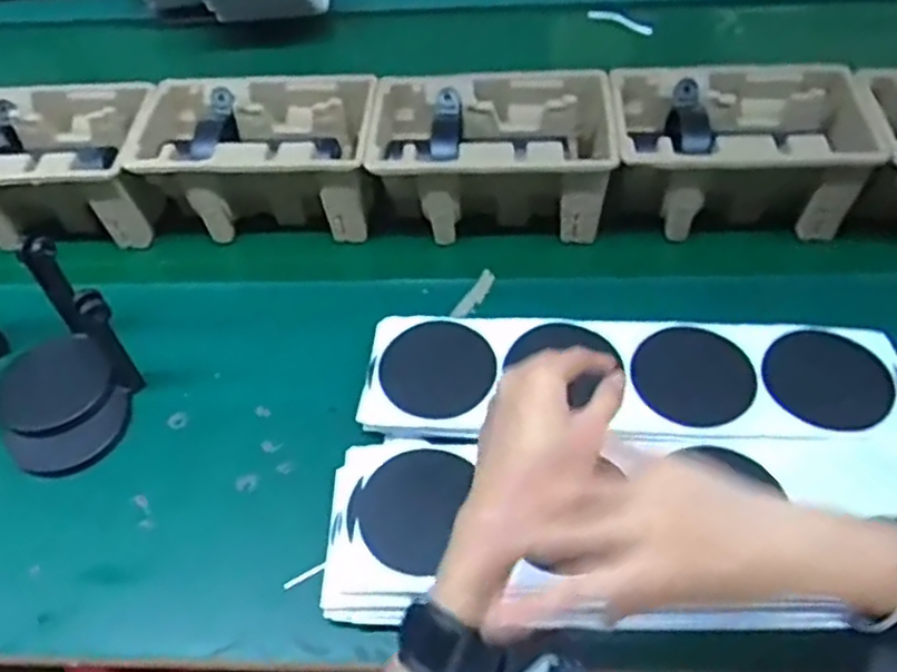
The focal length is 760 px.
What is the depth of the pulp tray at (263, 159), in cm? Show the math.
Endpoints: (120, 155), (363, 155)
True size ~ 24.3 cm
Apparent size = 363 - 120 = 243 px
Depth = focal length * true size / apparent size = 760 * 24.3 / 243 = 76.0 cm
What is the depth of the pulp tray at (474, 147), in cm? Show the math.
Endpoints: (364, 157), (618, 157)
True size ~ 24.7 cm
Apparent size = 618 - 364 = 254 px
Depth = focal length * true size / apparent size = 760 * 24.7 / 254 = 73.9 cm
